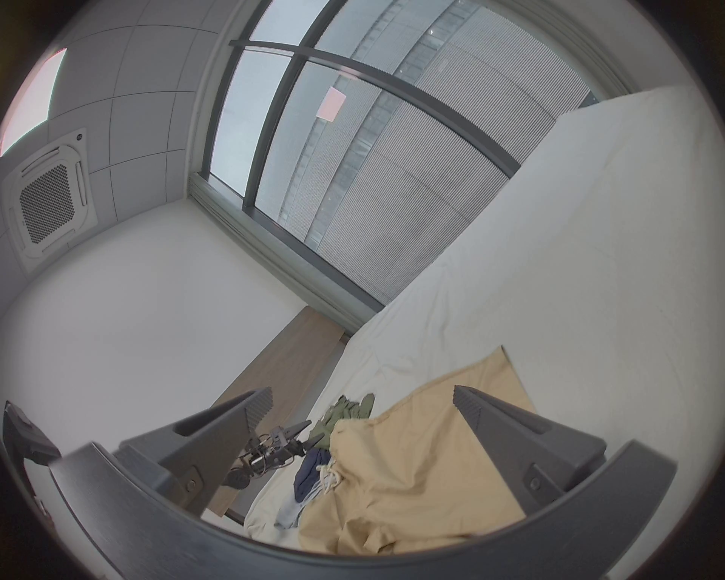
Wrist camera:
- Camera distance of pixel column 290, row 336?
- 137.8 centimetres.
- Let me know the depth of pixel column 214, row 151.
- Somewhere near 158.5 centimetres.
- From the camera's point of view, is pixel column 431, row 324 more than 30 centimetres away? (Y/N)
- Y
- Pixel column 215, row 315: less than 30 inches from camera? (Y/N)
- N
